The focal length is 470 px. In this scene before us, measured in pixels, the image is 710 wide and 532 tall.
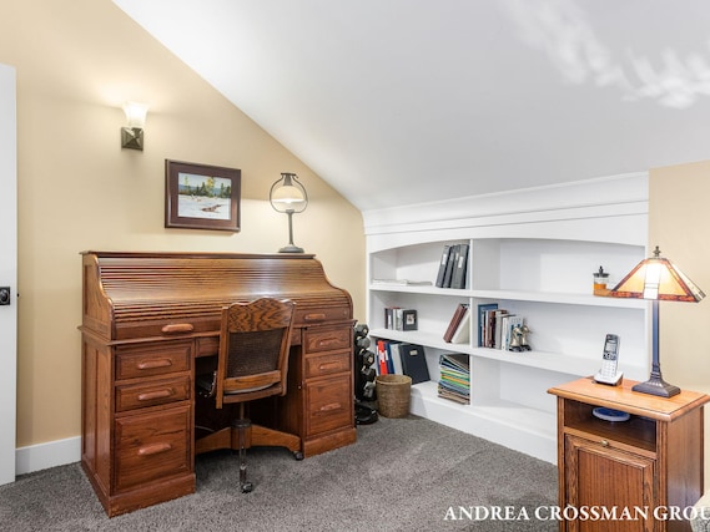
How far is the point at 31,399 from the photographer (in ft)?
8.11

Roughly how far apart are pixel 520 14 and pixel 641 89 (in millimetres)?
593

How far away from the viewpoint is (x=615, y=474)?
1729 mm

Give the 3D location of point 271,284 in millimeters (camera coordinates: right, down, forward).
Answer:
(-494, 110, 2726)

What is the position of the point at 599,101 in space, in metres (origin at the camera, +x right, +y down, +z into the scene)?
(1.06, -0.71, 2.05)

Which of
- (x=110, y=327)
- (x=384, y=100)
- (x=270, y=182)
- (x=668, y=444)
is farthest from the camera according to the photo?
(x=270, y=182)

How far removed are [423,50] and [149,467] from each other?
2.32 meters

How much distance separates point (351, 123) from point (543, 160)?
3.74 ft

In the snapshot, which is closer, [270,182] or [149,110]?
[149,110]

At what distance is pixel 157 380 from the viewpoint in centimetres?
216

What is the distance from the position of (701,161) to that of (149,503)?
2.94 metres

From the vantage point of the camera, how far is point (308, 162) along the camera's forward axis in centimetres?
353

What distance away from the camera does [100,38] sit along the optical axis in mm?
2677

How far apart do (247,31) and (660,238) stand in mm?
2354

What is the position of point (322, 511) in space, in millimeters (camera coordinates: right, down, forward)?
(-147, 1101, 2082)

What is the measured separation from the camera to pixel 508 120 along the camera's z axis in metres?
2.35

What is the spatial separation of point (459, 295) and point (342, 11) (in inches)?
74.4

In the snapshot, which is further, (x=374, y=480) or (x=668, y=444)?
(x=374, y=480)

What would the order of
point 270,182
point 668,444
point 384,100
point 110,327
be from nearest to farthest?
point 668,444 < point 110,327 < point 384,100 < point 270,182

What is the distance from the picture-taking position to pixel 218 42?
2714mm

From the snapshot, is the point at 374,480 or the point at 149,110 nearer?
the point at 374,480

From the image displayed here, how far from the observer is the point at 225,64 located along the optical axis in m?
2.87

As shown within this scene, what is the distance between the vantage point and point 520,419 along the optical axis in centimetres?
284
